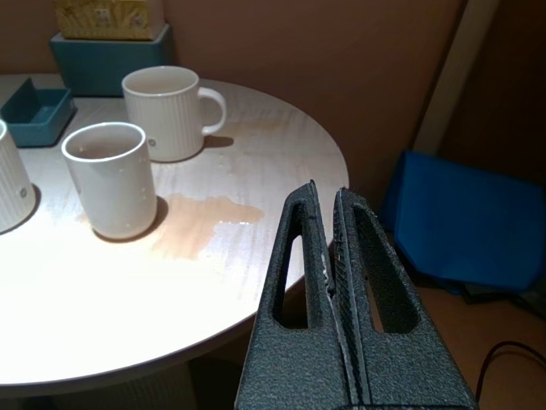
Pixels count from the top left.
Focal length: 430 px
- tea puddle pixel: (203, 218)
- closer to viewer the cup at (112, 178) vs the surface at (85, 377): the surface at (85, 377)
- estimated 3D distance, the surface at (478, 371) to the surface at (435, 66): 55.5 cm
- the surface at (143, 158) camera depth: 41.8 cm
